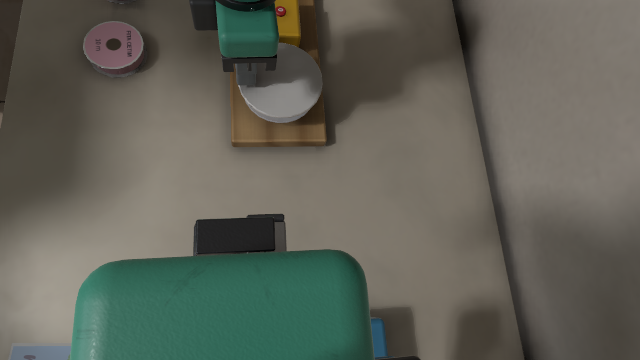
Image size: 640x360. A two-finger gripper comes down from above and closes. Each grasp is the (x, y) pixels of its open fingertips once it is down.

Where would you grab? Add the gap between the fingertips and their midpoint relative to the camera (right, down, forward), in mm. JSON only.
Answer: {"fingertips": [[81, 64], [151, 40]], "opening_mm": 90, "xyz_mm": [-259, -164, 506]}

